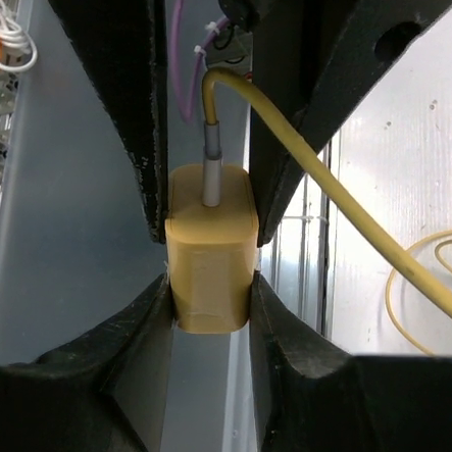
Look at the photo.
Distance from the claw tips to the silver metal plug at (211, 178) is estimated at 5 centimetres.
